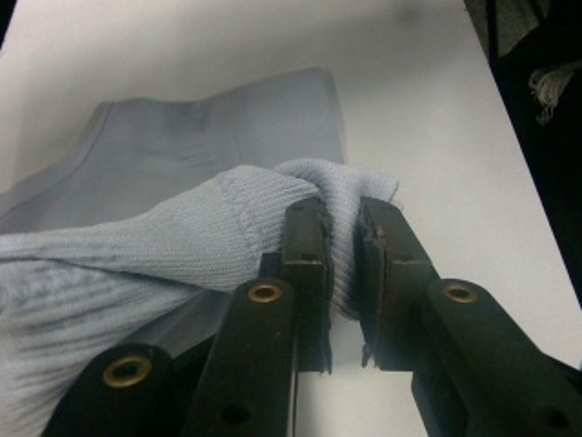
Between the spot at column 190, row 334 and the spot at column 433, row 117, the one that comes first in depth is the spot at column 190, row 334.
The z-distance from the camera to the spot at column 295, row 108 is 23.4cm.
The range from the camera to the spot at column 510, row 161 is 21.0cm.
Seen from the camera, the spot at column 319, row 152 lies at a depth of 22.4cm.
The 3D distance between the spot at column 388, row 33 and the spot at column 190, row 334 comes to 21.5cm.
